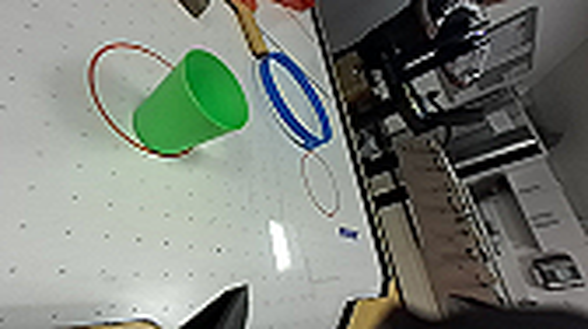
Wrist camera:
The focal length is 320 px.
### Length of the green cup at <187, 103> (longest side)? Tell me briefly.
0.099 m.

### Estimate how far from the lens the green cup at <187, 103> is. Tell me briefly.
The camera is 0.249 m from the green cup at <187, 103>.

### Not the length, the width: how wide is the green cup at <187, 103>? Tell me briefly.
Something like 0.058 m.

